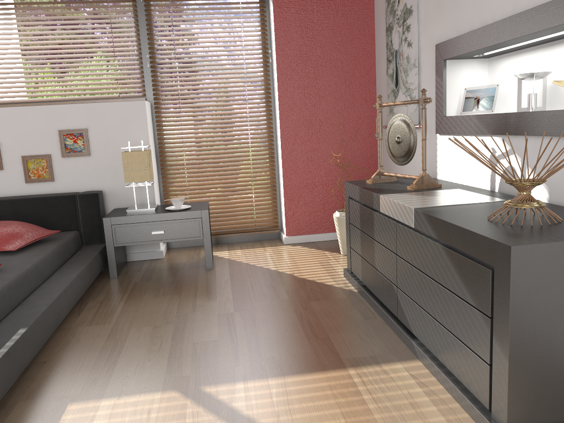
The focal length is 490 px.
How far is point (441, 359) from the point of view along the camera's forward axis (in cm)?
181

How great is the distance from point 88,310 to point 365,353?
1600mm

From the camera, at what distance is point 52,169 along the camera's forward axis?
357cm

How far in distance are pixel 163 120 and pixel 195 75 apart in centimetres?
44

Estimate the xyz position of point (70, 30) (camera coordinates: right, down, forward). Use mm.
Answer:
(-1628, -1395, 3755)

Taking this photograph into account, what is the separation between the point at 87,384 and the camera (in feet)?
6.32

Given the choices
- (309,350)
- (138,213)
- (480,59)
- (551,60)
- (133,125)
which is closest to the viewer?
(309,350)

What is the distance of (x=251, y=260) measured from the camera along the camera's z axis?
3.58m

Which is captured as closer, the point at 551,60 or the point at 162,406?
the point at 162,406

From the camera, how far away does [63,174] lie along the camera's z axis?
142 inches

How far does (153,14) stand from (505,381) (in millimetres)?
3518

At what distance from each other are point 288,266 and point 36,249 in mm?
1592

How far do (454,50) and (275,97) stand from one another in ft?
5.47

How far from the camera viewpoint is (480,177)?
2.49 m

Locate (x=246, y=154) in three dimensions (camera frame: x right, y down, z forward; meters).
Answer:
(-0.29, -0.47, 4.05)

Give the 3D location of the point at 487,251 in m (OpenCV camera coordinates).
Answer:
(0.60, 0.12, 1.43)

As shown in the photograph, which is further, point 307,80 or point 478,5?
point 307,80

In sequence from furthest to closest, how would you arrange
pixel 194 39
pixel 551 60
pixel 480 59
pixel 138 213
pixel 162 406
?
pixel 194 39, pixel 138 213, pixel 480 59, pixel 551 60, pixel 162 406

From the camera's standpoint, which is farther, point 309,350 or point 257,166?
point 257,166

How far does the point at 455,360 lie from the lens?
170cm

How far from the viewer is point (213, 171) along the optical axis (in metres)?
4.02

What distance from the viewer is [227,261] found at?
3584mm

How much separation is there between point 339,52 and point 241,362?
8.77 ft
